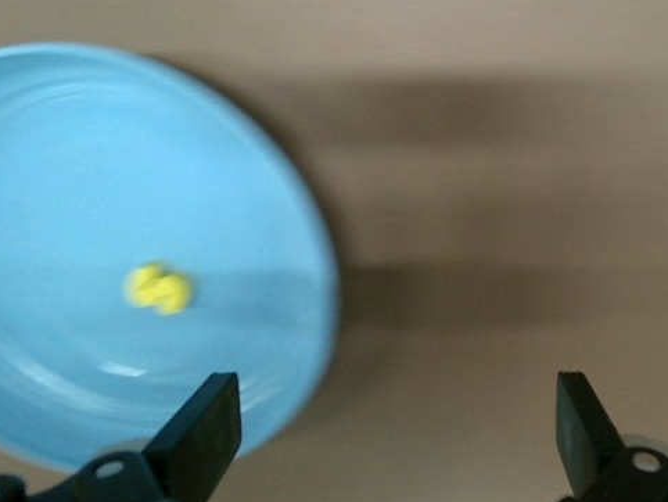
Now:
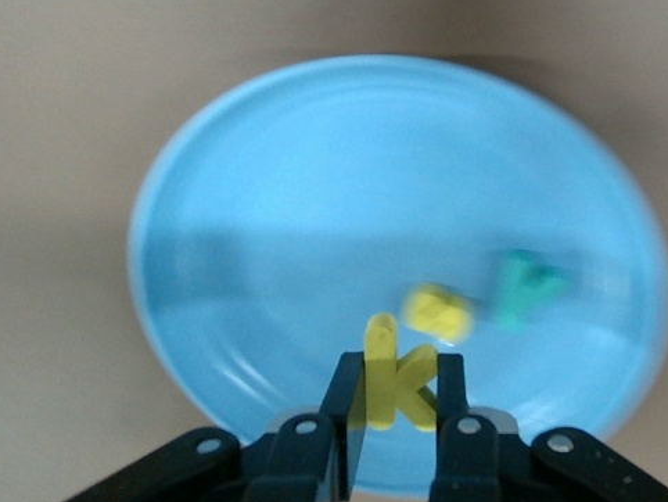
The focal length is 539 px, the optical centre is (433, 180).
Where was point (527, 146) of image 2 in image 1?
[203, 126]
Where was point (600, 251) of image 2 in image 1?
[284, 218]
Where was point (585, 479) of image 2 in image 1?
on the gripper
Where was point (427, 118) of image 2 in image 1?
[121, 106]
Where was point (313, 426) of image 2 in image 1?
on the gripper
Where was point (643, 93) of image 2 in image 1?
[305, 81]
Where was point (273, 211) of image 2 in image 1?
[3, 197]
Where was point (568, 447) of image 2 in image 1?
on the gripper
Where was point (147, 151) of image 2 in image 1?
out of view
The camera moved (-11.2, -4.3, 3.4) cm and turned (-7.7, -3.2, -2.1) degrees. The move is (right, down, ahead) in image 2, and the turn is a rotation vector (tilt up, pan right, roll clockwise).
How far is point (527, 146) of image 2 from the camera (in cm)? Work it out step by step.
In image 1: (203, 126)
Lens distortion: small
Corrected for the turn = (203, 126) rotated by (7.7, 3.2, 2.1) degrees = (236, 45)
Shift in x = 236 - 527 = -291 px
Pixels from centre = 236 - 433 = -197 px
Depth = (focal length * move right - pixels from centre * move ahead) / shift = (539 * (-11.2) - (-197) * 3.4) / (-291) = (-6036.8 - (-669.8)) / (-291) = -5367 / (-291) = 18.4 cm
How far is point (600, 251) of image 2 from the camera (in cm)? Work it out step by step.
In image 1: (284, 218)
Lens distortion: small
Corrected for the turn = (284, 218) rotated by (7.7, 3.2, 2.1) degrees = (316, 141)
Shift in x = 316 - 600 = -284 px
Pixels from centre = 316 - 433 = -117 px
Depth = (focal length * move right - pixels from centre * move ahead) / shift = (539 * (-11.2) - (-117) * 3.4) / (-284) = (-6036.8 - (-397.8)) / (-284) = -5639 / (-284) = 19.9 cm
